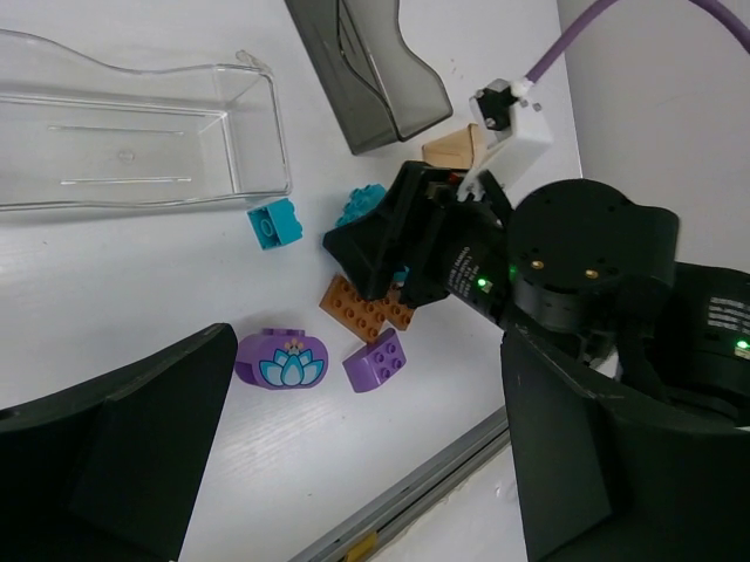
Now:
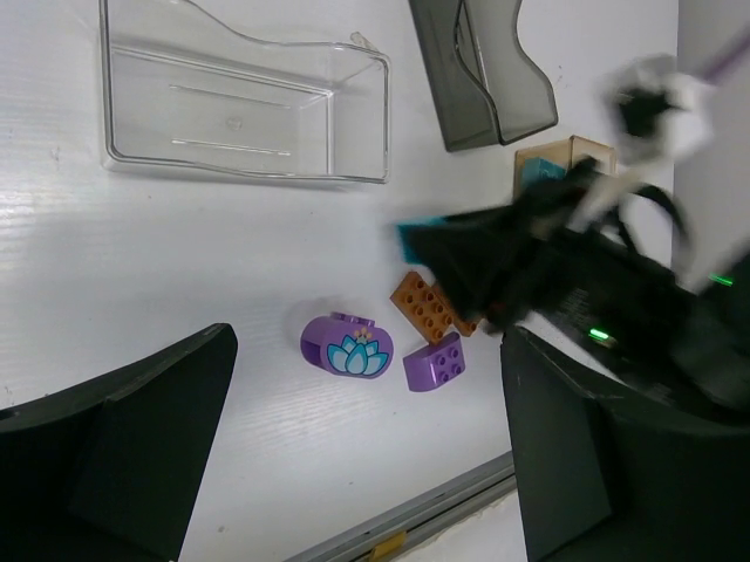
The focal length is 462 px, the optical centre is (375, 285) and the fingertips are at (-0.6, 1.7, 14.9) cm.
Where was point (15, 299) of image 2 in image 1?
out of view
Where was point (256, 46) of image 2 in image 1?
[133, 76]
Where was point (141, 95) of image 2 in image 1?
[17, 140]
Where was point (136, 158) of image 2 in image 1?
[22, 205]
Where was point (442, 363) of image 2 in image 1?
[381, 360]
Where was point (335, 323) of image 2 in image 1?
[264, 339]
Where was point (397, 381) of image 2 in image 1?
[340, 385]
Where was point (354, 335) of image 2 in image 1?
[285, 347]
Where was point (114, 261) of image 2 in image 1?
[16, 314]
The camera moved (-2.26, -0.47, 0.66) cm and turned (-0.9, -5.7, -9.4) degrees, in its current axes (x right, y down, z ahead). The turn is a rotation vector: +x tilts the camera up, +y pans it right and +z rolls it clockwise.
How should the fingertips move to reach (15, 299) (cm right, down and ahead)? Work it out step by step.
In image 1: out of view, so can't triangulate
Depth by eye ≈ 23.7 cm
Right of the camera ≈ -18.7 cm
Down from the camera ≈ 0.7 cm
Offset = (right, down, depth) - fingertips = (-18.7, 0.7, 23.7) - (-0.6, 1.7, 14.9) = (-18.1, -1.0, 8.8) cm
Between the fingers? no
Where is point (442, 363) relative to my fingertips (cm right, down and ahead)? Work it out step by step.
In image 1: (381, 360)
Lens distortion: small
Without the rotation = (381, 360) rotated by (0.9, 5.7, 9.4) degrees = (415, 357)
Shift in x = 415 - 442 = -27 px
Pixels from centre = 415 - 375 = 40 px
Depth = (focal length · move right - pixels from centre · move ahead) / shift = (462 · (-2.26) - 40 · 0.66) / (-27) = (-1044.12 - 26.4) / (-27) = -1070.52 / (-27) = 39.6 cm
Right of the camera = (x - centre x) · depth / focal length = (442 - 375) · 39.6 / 462 = 5.7 cm
Down from the camera = (y - centre y) · depth / focal length = (363 - 285) · 39.6 / 462 = 6.7 cm
Offset = (right, down, depth) - fingertips = (5.7, 6.7, 39.6) - (-0.6, 1.7, 14.9) = (6.3, 5.0, 24.7) cm
Between the fingers? no
